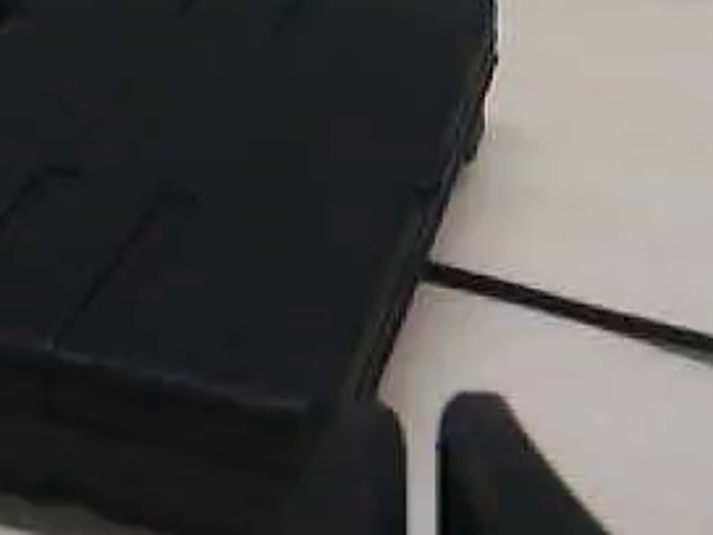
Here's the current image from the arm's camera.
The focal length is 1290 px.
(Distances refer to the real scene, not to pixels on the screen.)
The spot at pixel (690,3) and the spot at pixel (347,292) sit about 0.415 m from each other.
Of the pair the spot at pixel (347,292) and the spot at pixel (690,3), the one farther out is the spot at pixel (690,3).
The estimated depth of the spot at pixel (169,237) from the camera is 0.383 m.
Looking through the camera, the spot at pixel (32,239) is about 0.376 m away.
